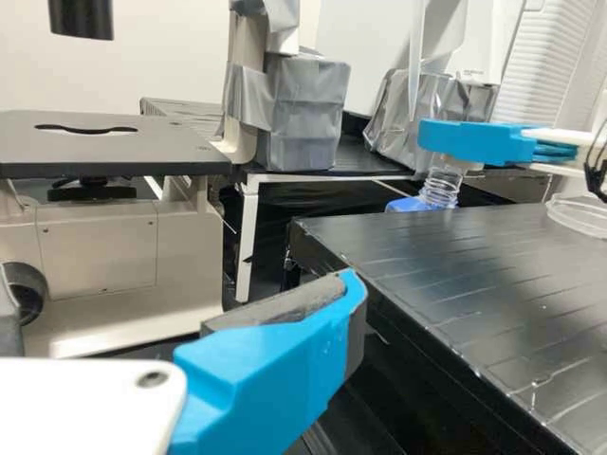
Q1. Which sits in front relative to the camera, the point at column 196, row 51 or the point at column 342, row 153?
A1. The point at column 342, row 153

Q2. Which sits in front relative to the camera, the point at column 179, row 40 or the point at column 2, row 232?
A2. The point at column 2, row 232

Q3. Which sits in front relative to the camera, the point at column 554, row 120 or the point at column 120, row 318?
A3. The point at column 120, row 318

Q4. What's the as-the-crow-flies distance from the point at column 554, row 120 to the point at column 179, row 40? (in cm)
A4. Roughly 77.2cm

